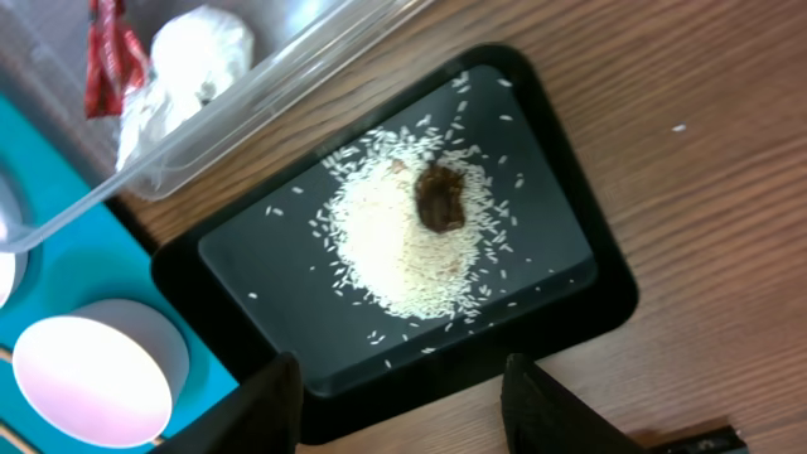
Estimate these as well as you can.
Question: Which direction and how far sideways to align the fingertips with the white cup at x=102, y=363 in inches? Tell me briefly.
Answer: Looks like 8.7 inches to the left.

Question: fingertips to the white cup at x=102, y=363, forward component along the gripper's pointing direction only in inches? Tell me briefly.
Answer: 6.1 inches from the fingertips.

